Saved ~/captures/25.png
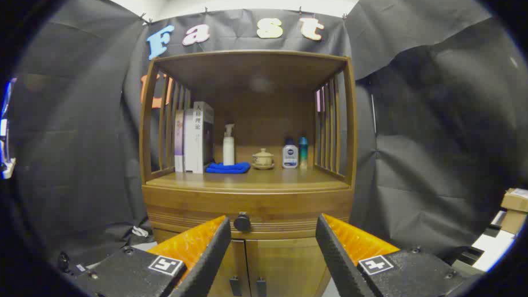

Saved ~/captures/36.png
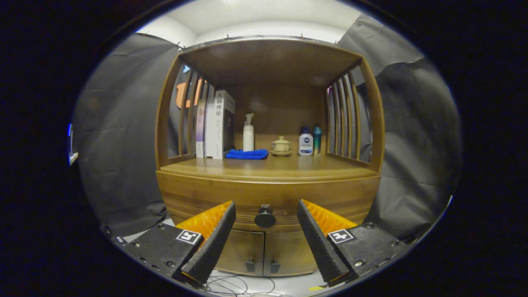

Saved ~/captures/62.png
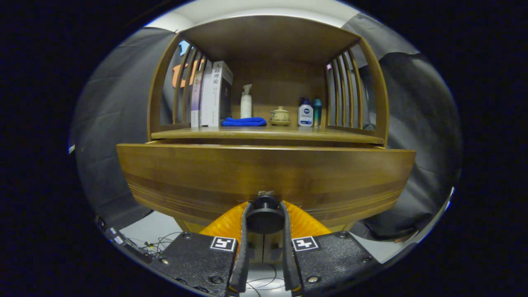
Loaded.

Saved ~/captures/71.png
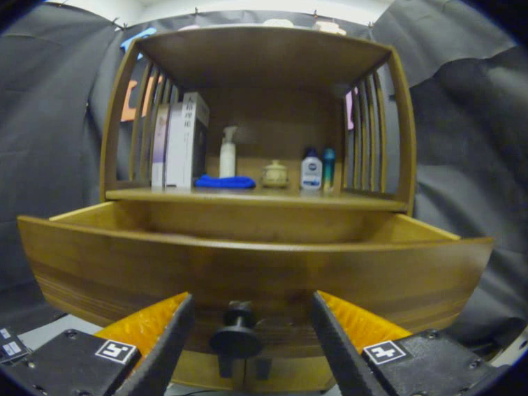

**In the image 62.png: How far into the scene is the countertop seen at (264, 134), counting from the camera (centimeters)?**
21.4 centimeters or so.

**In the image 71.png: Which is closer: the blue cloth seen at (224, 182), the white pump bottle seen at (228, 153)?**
Closer: the blue cloth

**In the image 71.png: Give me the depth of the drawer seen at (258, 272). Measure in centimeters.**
Looks like 13.9 centimeters.

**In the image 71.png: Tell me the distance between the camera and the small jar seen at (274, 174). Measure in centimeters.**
Roughly 59.7 centimeters from the viewpoint.

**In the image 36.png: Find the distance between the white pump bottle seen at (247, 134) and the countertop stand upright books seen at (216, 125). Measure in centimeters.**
Straight line: 15.1 centimeters.

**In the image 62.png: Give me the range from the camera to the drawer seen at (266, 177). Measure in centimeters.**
It's 13.2 centimeters away.

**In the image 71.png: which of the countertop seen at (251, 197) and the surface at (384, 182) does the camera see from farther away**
The surface at (384, 182) sits farther back.

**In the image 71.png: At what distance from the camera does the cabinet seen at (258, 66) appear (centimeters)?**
The depth is 49.0 centimeters.

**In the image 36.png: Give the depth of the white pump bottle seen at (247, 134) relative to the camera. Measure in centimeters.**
Around 53.2 centimeters.

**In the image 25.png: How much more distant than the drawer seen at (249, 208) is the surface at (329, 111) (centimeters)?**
About 17.1 centimeters further away.

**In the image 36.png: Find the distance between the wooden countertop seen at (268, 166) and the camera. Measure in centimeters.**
33.3 centimeters from the camera.

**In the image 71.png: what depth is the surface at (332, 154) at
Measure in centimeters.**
Estimated at 63.9 centimeters.

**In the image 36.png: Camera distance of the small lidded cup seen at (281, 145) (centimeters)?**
It's about 50.3 centimeters away.

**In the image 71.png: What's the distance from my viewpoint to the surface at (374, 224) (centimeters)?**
37.8 centimeters.

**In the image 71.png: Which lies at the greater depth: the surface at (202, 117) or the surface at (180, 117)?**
That would be the surface at (202, 117).

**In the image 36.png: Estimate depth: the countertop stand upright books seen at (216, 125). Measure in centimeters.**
The countertop stand upright books seen at (216, 125) sit about 41.2 centimeters away.

